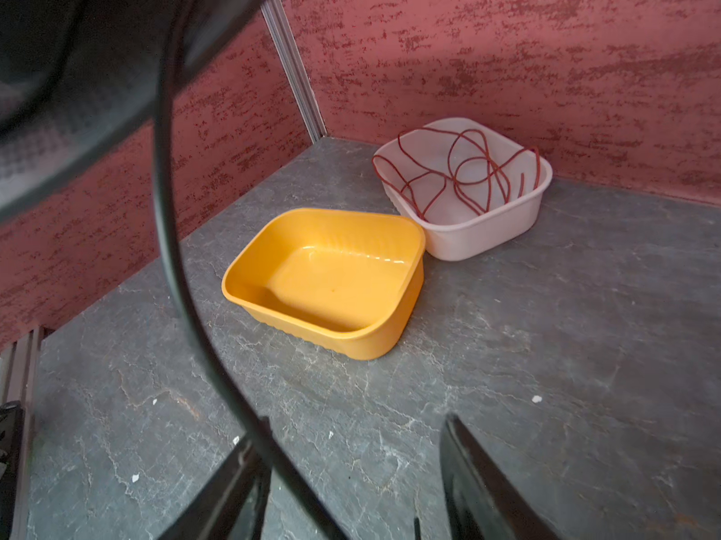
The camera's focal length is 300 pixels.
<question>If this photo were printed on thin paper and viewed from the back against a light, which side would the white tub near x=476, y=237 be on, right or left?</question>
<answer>left</answer>
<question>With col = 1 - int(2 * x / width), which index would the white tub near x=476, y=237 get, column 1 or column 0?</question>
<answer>column 0</answer>
